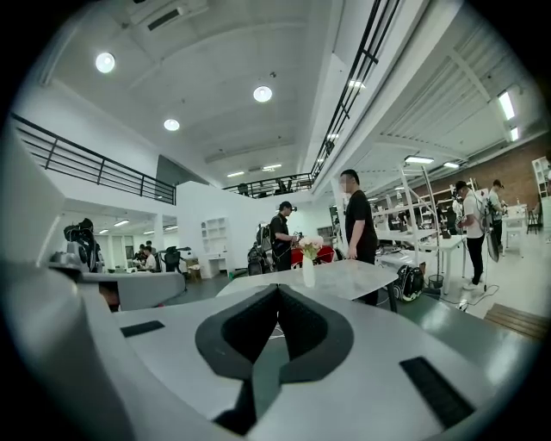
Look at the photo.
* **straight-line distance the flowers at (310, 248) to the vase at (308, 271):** 0.153 m.
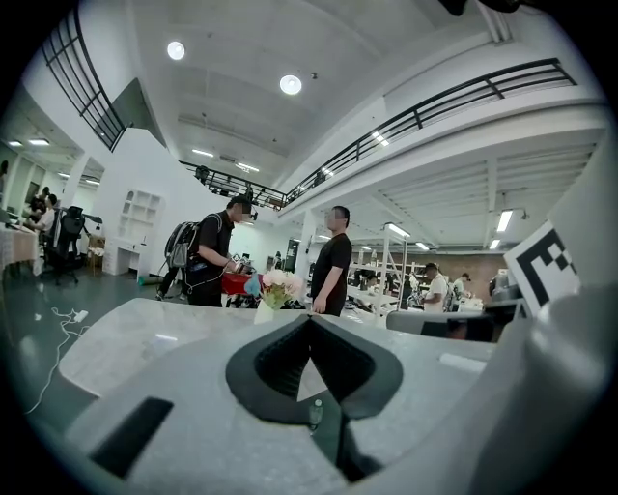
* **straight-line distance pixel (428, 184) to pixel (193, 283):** 3.465 m.
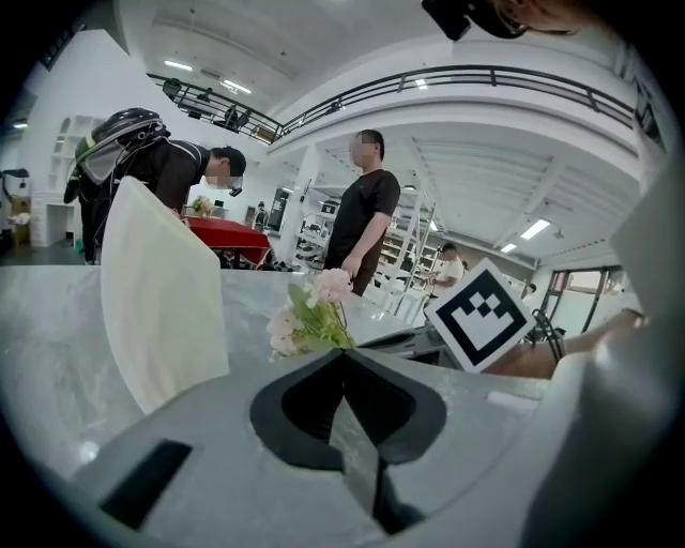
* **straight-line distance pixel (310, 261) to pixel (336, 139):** 1.965 m.
